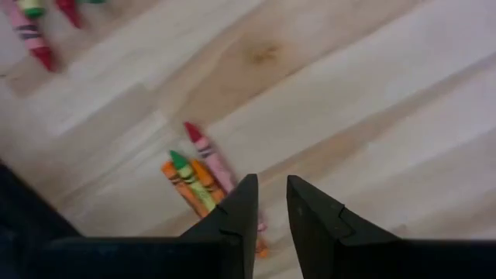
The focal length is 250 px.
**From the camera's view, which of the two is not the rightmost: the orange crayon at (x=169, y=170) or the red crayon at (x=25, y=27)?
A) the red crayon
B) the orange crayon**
A)

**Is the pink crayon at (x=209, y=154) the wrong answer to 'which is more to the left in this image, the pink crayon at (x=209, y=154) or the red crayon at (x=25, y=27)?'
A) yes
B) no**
A)

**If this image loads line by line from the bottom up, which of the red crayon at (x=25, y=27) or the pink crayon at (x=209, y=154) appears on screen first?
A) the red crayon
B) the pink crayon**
B)

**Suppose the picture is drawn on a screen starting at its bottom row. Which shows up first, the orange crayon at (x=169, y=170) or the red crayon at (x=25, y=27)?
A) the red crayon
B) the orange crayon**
B)

